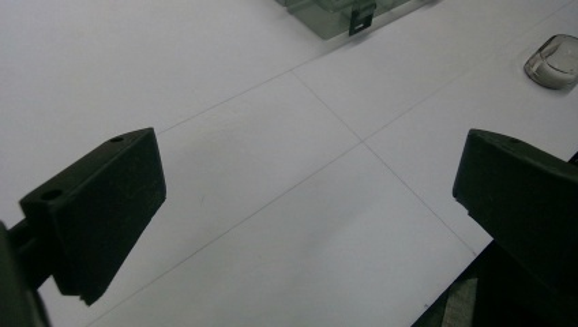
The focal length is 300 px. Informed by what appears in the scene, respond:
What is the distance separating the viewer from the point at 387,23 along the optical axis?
11.91 inches

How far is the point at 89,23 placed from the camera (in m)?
0.273

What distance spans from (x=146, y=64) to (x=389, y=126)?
0.210 meters

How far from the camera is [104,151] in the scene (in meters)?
0.072

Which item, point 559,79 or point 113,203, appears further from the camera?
point 559,79

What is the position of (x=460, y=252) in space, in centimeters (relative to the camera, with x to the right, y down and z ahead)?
(11.0, 5.8, 18.8)

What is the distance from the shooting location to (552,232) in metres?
0.063

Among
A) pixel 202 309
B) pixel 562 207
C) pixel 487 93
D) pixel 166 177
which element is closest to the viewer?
pixel 562 207

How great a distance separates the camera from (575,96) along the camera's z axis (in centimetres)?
26.9

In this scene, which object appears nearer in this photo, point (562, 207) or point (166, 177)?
point (562, 207)

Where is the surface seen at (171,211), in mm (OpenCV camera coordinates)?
(-74, 31, 186)

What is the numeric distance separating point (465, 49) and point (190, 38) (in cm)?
26.8

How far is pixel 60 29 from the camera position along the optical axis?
0.265m

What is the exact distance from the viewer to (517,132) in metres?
0.242

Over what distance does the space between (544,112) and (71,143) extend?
38.2 centimetres

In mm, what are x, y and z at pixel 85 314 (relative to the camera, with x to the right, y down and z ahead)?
(-107, 80, 154)

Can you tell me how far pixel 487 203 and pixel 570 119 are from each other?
0.863 feet

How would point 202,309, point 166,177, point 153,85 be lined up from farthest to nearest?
point 153,85
point 166,177
point 202,309

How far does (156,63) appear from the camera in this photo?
0.253 m

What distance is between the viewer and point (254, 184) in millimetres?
201

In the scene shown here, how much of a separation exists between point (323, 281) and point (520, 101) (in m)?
0.240

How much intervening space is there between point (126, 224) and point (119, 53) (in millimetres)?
239

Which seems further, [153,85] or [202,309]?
[153,85]
